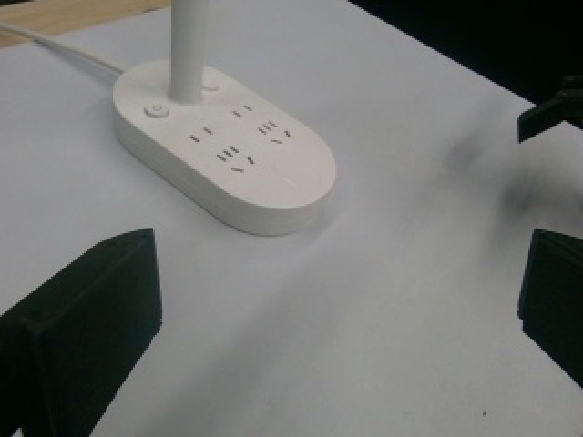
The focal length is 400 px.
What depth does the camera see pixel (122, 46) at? 0.369 meters.
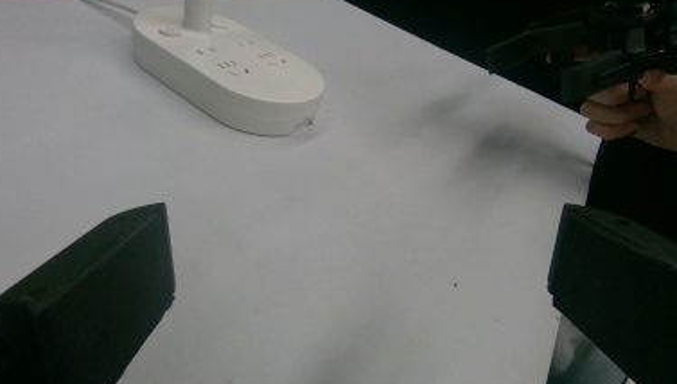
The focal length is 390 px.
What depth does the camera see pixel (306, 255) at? 0.218 meters.
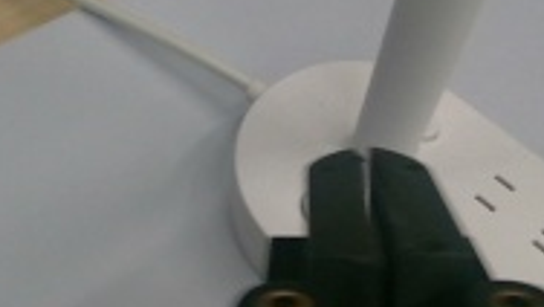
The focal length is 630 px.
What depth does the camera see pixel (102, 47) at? 0.284 meters.
